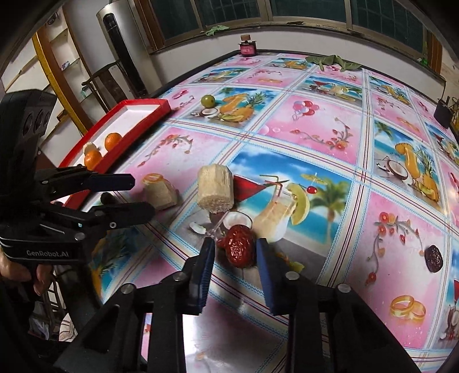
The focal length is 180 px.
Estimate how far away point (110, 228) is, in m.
0.098
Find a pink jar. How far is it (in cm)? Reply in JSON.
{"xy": [248, 47], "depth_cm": 45.2}
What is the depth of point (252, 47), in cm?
45.3
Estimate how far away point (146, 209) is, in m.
0.129
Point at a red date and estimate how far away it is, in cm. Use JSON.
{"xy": [239, 248], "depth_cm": 11.7}
